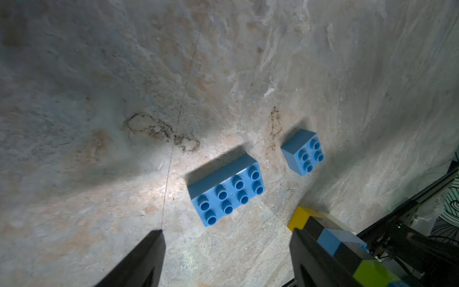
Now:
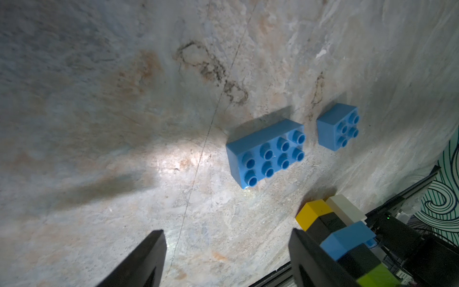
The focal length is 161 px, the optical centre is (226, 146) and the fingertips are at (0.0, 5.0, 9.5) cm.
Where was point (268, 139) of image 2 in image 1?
[223, 180]
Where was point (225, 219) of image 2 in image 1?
[202, 251]
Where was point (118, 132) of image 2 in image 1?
[83, 195]
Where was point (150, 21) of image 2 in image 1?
[96, 108]
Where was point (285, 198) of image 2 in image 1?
[264, 223]
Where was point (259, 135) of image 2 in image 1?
[217, 175]
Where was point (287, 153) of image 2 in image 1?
[246, 188]
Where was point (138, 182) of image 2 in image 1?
[108, 232]
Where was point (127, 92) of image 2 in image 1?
[85, 163]
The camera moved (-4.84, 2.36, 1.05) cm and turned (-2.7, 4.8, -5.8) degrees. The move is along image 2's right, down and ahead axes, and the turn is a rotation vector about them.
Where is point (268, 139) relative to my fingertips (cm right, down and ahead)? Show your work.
Match in image 1: (223, 180)
Lens distortion: small
With the camera's turn undone = (223, 180) rotated by (2.7, -4.8, 5.8) degrees = (207, 171)
Disparity in x = 207 - 268 = -61 px
Pixels from centre = 207 - 226 = -19 px
Depth = (focal length * move right - pixels from centre * move ahead) / disparity = (161 * (-4.84) - (-19) * 1.05) / (-61) = (-779.24 - (-19.95)) / (-61) = -759.29 / (-61) = 12.4 cm
Right of the camera = (x - centre x) * depth / focal length = (268 - 226) * 12.4 / 161 = 3.2 cm
Down from the camera = (y - centre y) * depth / focal length = (139 - 146) * 12.4 / 161 = -0.5 cm
Offset = (right, down, depth) - fingertips = (3.2, -0.5, 12.4) - (0.0, 5.0, 9.5) = (3.2, -5.5, 2.9) cm
Is that point where the fingertips would close? no
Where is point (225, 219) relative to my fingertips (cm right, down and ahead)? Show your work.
Match in image 1: (202, 251)
Lens distortion: small
With the camera's turn undone = (202, 251) rotated by (2.7, -4.8, 5.8) degrees = (179, 239)
Disparity in x = 179 - 225 = -46 px
Pixels from centre = 179 - 226 = -47 px
Depth = (focal length * move right - pixels from centre * move ahead) / disparity = (161 * (-4.84) - (-47) * 1.05) / (-46) = (-779.24 - (-49.35)) / (-46) = -729.89 / (-46) = 15.9 cm
Right of the camera ≈ -0.1 cm
Down from the camera ≈ 6.8 cm
Offset = (right, down, depth) - fingertips = (-0.1, 6.8, 15.9) - (0.0, 5.0, 9.5) = (-0.1, 1.8, 6.4) cm
Is that point where the fingertips would close? no
